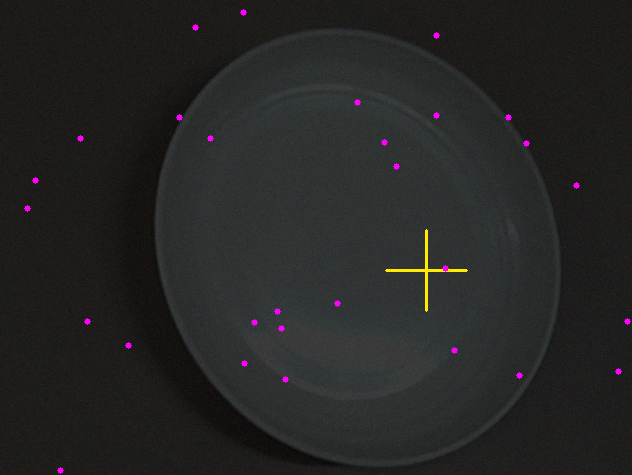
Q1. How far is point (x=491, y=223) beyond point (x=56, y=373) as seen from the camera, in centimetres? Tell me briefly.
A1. Point (x=491, y=223) is farther by 9.1 centimeters.

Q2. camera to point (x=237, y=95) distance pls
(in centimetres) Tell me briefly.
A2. That's 34.7 centimeters.

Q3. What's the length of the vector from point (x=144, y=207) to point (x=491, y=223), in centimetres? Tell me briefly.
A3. Around 17.2 centimeters, point to point.

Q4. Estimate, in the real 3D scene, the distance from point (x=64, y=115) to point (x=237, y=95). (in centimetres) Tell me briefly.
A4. They're about 7.6 centimeters apart.

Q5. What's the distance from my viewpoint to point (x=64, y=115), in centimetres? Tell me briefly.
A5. Looks like 32.9 centimeters.

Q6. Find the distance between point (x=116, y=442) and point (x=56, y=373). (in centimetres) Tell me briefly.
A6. 3.8 centimeters or so.

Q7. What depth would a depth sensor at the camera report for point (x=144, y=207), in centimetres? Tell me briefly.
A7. Its depth is about 33.2 centimeters.

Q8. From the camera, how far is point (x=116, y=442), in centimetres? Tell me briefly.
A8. About 30.2 centimeters from the camera.

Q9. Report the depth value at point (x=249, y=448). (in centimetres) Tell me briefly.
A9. 32.2 centimeters.

